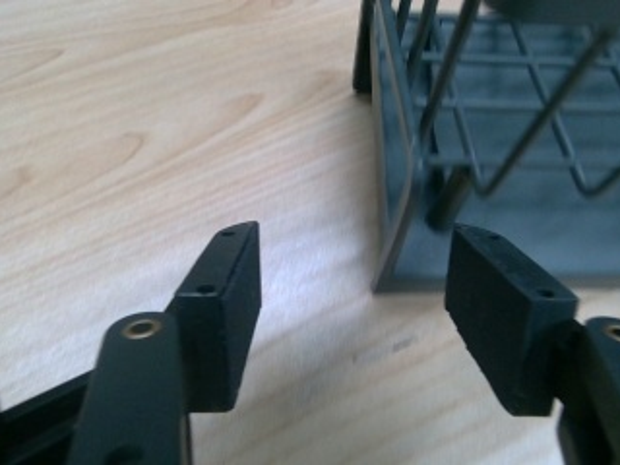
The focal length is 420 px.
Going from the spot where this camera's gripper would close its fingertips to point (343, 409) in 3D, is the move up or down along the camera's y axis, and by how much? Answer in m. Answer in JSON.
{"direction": "down", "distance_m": 0.043}

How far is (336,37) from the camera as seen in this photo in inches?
7.79

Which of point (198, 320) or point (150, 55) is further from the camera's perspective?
point (150, 55)

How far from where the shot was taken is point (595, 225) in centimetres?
13.7

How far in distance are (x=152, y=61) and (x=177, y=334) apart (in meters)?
0.156

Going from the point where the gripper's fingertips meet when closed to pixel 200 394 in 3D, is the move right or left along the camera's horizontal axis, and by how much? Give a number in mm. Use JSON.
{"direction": "left", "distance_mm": 30}

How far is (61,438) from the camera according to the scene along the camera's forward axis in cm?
6.2

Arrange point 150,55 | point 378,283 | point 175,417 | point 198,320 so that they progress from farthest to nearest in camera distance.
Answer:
point 150,55 > point 378,283 > point 198,320 > point 175,417

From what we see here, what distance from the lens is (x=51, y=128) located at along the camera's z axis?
161mm

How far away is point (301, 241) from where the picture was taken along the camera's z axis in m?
0.143

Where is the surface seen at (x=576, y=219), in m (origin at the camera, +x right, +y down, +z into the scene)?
(0.088, -0.004, 0.137)

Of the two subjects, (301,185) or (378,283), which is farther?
(301,185)

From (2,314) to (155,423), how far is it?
0.350ft

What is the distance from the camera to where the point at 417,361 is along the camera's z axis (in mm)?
127

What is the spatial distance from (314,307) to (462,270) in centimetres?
5.5

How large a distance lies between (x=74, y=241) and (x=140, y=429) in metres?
0.109

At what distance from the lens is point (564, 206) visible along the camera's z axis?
13.8 cm

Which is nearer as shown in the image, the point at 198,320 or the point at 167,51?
the point at 198,320

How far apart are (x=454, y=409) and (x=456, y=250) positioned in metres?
0.056

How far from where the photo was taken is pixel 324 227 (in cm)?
14.6

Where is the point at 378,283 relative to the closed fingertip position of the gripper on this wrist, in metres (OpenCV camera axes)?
(0.011, 0.009, 0.019)

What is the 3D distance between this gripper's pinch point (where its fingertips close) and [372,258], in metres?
0.030

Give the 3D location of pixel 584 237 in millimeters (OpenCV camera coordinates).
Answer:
(89, 2, 135)

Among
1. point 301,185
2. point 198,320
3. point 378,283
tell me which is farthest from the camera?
point 301,185

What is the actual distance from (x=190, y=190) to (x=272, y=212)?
0.100ft

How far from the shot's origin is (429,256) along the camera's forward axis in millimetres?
122

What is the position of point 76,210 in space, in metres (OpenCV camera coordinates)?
(-0.080, -0.008, 0.145)
